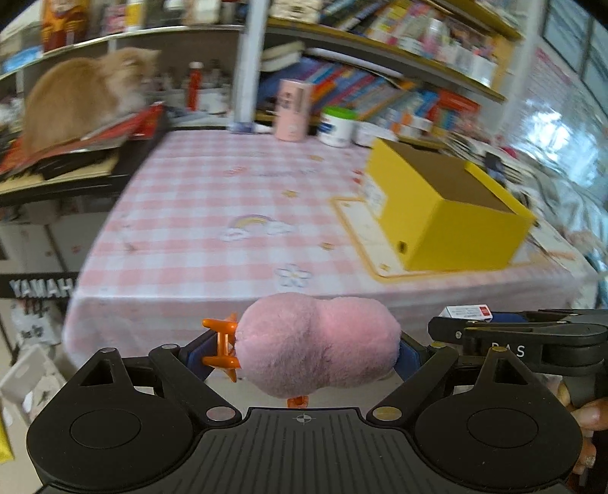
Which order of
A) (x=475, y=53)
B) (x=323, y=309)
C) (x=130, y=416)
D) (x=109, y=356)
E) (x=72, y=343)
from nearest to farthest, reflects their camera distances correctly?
(x=130, y=416) < (x=109, y=356) < (x=323, y=309) < (x=72, y=343) < (x=475, y=53)

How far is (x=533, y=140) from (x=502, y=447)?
194.0 cm

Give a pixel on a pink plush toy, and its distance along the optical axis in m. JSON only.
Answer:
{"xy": [319, 342], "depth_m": 0.103}

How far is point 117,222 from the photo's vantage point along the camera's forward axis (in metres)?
0.342

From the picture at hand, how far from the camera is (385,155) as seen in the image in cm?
41.4

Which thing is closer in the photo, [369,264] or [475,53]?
[369,264]

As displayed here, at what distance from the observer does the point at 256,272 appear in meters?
0.320

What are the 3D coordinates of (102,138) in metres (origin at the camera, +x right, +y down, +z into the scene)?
(-0.401, -0.246, 0.416)

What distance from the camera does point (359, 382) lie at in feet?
0.351

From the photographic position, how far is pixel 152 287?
0.905 ft

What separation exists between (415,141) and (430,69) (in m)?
0.271

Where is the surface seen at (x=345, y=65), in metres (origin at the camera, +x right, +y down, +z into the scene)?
(0.119, -0.590, 0.696)

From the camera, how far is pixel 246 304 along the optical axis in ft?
0.969

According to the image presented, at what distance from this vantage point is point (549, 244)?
0.548m

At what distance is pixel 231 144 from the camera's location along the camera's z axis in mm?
605

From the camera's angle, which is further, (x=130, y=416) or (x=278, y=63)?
(x=278, y=63)

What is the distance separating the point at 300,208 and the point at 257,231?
92 millimetres

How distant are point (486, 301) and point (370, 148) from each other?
53.4cm
